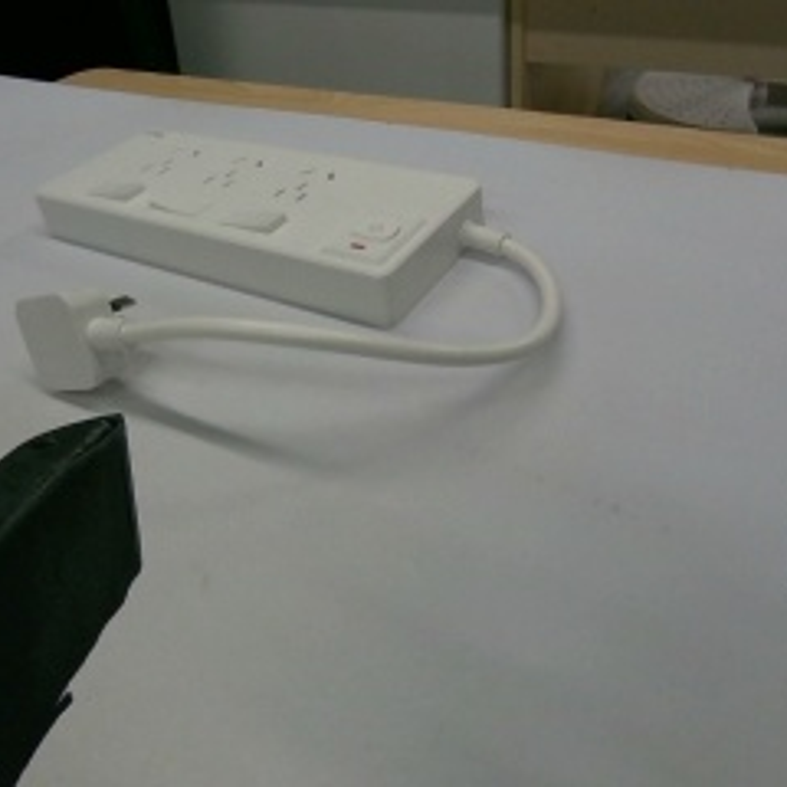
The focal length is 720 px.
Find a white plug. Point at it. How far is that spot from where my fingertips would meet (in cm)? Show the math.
Where the fingertips would meet: at (455, 434), depth ≈ 11.2 cm
White plug: at (70, 319), depth ≈ 24.4 cm
Ahead = object depth - fingertip depth = 24.4 - 11.2 = 13.2 cm
Right of the fingertips ≈ -12.2 cm
Down from the fingertips ≈ -3.2 cm
Distance = √(ahead² + right² + down²) = √(13.2² + (-12.2)² + (-3.2)²) = 18.3 cm
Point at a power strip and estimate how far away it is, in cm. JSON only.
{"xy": [319, 231], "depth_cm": 29.5}
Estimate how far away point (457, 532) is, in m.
0.203
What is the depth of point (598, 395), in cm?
24.3
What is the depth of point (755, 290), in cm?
28.0
